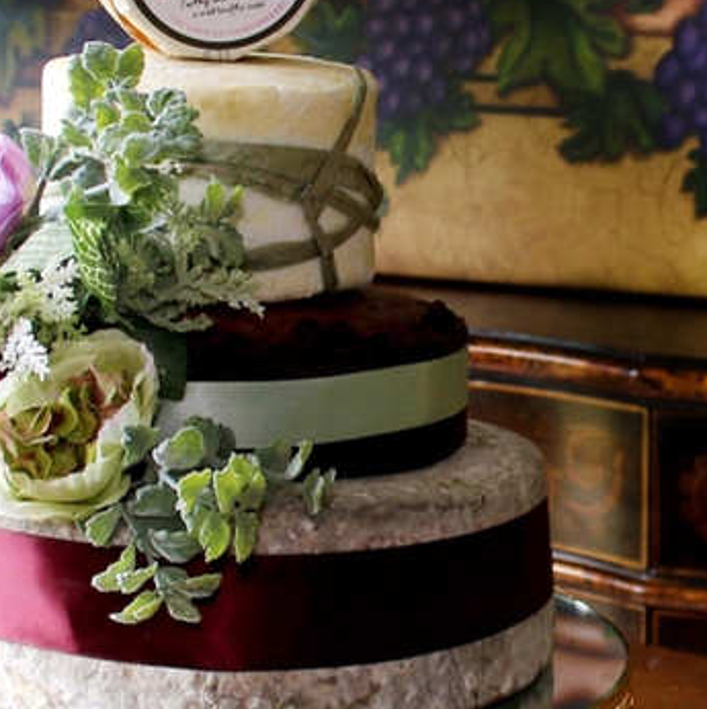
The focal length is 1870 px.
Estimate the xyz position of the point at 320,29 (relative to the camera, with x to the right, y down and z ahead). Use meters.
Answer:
(-0.04, -0.41, 2.37)

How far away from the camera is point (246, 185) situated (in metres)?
1.05

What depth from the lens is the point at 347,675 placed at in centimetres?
102

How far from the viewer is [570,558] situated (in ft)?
6.38

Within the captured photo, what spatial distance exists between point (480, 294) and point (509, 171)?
155mm

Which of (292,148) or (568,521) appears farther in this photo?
(568,521)

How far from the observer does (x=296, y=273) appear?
1075 millimetres

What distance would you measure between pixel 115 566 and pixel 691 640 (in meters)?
1.01

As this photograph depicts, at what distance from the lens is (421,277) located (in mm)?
2369

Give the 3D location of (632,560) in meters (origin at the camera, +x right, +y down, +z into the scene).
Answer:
(0.28, 0.21, 1.88)

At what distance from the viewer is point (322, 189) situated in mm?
1080

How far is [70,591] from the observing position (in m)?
1.02

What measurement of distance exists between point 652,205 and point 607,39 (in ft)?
0.67

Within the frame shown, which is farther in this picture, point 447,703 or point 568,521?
point 568,521

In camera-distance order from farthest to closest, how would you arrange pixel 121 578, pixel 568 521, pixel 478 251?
1. pixel 478 251
2. pixel 568 521
3. pixel 121 578

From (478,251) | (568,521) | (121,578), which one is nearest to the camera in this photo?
(121,578)

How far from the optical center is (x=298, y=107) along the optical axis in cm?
106

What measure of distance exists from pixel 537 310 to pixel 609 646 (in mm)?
991

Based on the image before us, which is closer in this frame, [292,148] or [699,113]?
[292,148]

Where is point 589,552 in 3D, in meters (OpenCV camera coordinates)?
(0.24, 0.20, 1.92)

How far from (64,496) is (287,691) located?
16cm

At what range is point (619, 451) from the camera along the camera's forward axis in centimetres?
187

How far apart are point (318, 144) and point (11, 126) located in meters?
1.47
